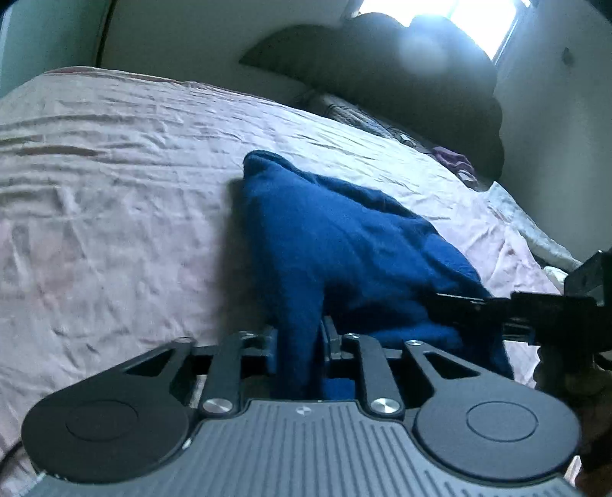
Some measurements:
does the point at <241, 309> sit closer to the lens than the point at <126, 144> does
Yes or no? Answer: Yes.
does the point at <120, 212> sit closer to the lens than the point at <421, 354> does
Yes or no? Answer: No.
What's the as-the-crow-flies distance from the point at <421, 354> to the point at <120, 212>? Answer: 0.218 m.
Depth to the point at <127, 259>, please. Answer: 0.164 m.
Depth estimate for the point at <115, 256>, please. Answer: 0.161 m.
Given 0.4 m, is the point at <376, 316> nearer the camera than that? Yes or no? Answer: Yes.
